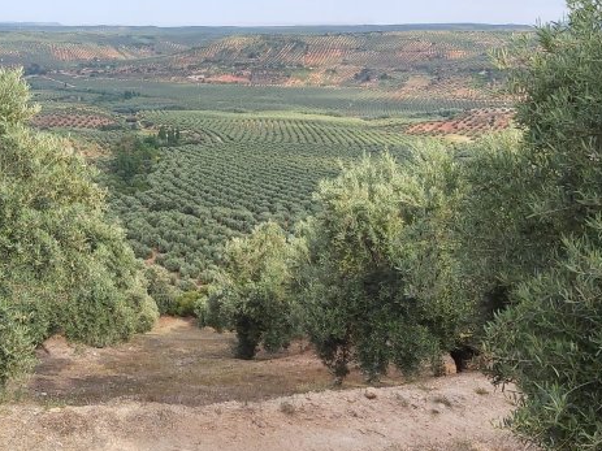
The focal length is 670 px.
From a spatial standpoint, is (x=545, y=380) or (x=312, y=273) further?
(x=312, y=273)

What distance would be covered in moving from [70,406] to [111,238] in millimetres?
4049

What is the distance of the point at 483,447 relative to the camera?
42.4 feet

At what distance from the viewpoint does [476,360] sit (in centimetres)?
1850

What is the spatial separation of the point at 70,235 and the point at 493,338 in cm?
804

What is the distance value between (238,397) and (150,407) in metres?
5.39

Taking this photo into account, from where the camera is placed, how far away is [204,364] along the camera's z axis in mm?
25010

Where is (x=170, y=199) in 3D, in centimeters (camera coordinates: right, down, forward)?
(-1513, -303, 7643)

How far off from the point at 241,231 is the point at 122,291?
37552mm

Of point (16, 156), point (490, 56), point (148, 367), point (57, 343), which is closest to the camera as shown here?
point (490, 56)

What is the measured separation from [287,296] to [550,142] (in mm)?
18137

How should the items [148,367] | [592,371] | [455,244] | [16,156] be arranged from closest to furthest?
1. [592,371]
2. [16,156]
3. [455,244]
4. [148,367]

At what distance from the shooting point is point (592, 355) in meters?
6.59

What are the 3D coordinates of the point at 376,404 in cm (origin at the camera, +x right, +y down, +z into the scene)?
(156, 378, 1434)

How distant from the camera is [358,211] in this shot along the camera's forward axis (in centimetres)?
1670

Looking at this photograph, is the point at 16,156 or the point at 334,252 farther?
the point at 334,252

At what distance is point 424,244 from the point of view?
16206mm

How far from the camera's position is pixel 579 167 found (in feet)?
24.9

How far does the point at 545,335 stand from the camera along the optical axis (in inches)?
282

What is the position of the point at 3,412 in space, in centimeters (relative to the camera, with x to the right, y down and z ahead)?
(-516, 326, 1108)

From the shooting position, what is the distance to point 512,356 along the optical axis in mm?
7475

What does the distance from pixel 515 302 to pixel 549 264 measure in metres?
1.42

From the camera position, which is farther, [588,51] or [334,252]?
[334,252]
